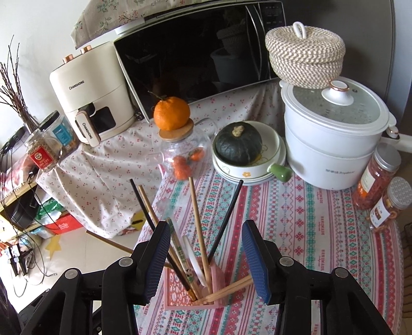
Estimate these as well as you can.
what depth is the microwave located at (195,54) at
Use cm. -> About 41.6 centimetres from the camera.
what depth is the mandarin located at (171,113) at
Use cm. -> About 38.3 centimetres from the camera.
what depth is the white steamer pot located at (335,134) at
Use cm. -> About 25.1 centimetres from the camera.
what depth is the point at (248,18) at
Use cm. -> About 36.5 centimetres from the camera.
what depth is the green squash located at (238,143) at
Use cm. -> About 38.6 centimetres from the camera.
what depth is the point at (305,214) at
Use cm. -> About 35.0 centimetres from the camera.
